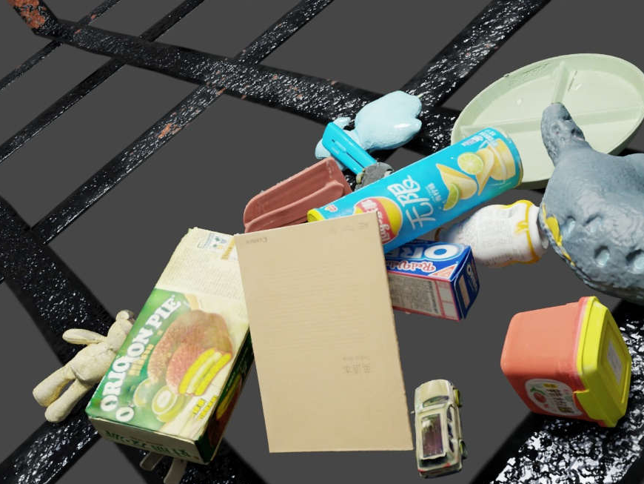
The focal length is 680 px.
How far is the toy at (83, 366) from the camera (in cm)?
82.1
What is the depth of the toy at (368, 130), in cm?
92.0
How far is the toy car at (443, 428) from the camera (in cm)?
58.0
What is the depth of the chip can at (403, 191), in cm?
67.1
